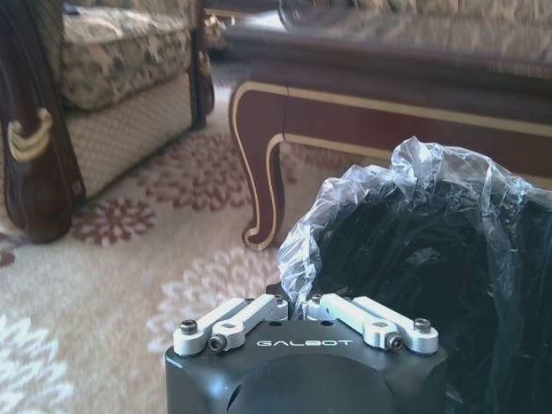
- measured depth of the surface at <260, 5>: 175.9 centimetres
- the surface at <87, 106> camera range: 85.1 centimetres
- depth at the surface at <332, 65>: 60.0 centimetres
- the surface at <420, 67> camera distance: 55.5 centimetres
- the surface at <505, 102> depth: 56.4 centimetres
